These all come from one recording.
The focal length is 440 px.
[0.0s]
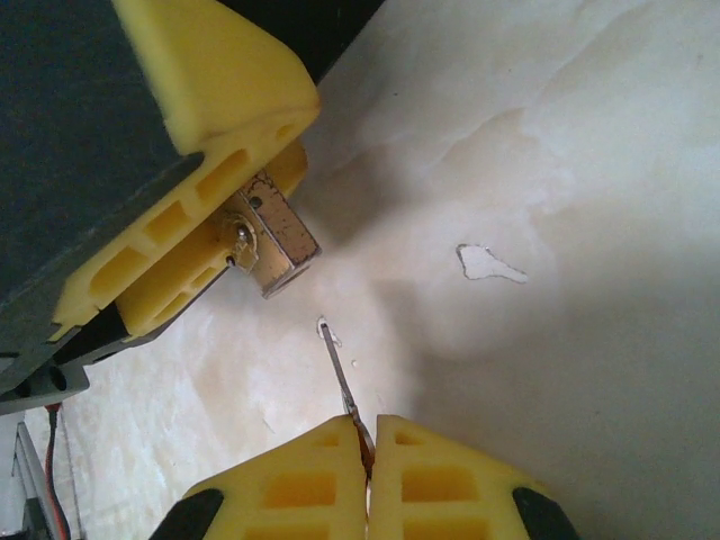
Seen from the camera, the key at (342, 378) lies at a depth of 115 mm.
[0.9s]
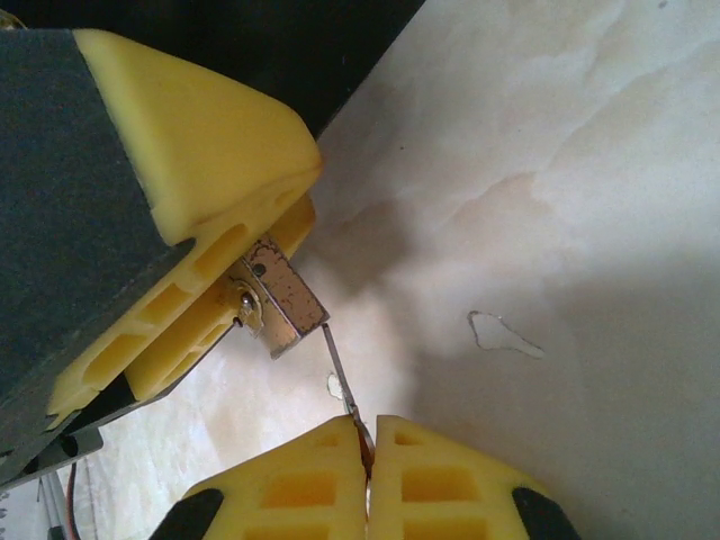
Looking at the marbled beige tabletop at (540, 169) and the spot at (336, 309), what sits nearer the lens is the marbled beige tabletop at (540, 169).
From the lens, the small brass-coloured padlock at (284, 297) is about 91 mm away.
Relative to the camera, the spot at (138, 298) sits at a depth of 64 mm.
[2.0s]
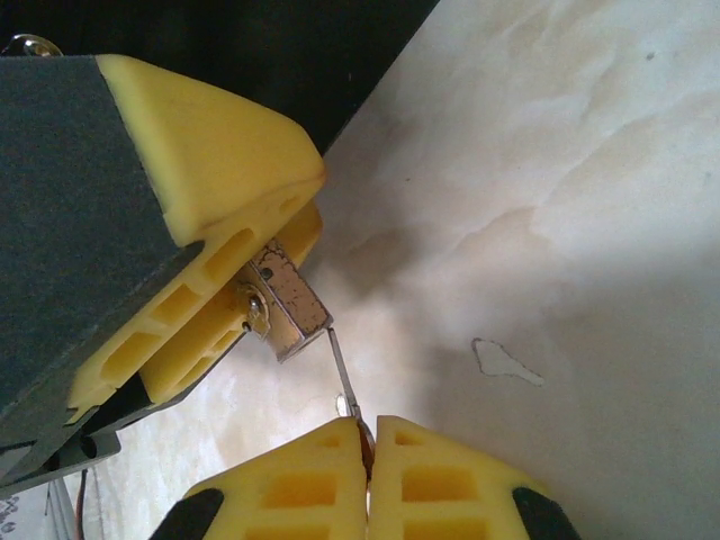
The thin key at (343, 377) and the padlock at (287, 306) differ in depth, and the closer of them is the padlock.
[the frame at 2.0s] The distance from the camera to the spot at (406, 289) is 111 mm.
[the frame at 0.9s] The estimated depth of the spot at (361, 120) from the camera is 123 mm.
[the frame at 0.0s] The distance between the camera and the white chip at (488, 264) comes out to 88 mm.
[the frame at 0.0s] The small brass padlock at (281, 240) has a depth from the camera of 94 mm.
